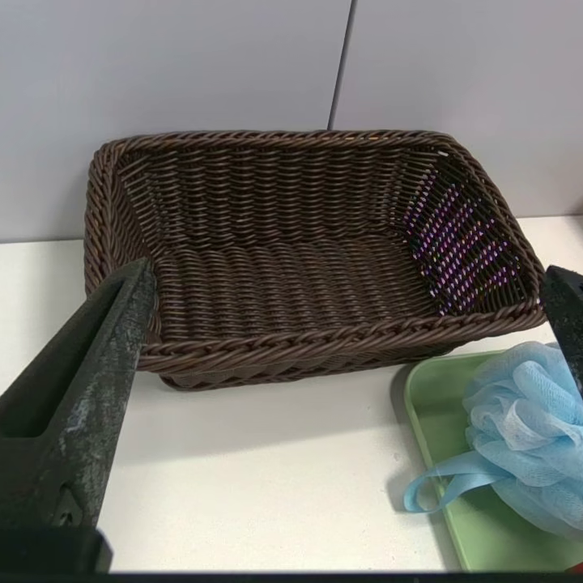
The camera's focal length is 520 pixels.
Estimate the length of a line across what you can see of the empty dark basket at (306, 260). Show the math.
True size ~ 29.6 cm
Edges: (85, 270), (523, 234)
Apparent size = sqrt((523 - 85)**2 + (270 - 234)**2) = 439 px
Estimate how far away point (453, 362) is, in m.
0.407
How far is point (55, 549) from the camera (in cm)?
5.8
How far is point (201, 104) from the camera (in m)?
0.381
